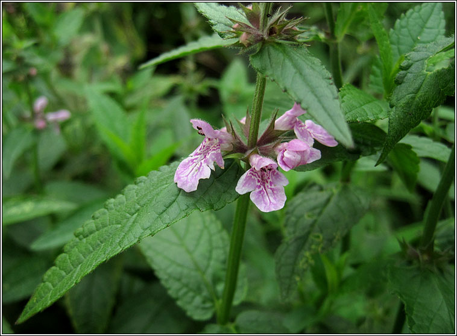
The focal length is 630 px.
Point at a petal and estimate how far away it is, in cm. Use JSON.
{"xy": [320, 133], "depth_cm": 14.0}
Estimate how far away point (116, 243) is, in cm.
13.3
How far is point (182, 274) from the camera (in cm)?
18.5
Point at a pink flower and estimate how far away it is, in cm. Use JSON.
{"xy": [202, 156], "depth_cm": 13.9}
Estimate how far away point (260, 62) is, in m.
0.128
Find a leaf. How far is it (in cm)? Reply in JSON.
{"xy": [130, 225], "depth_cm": 13.5}
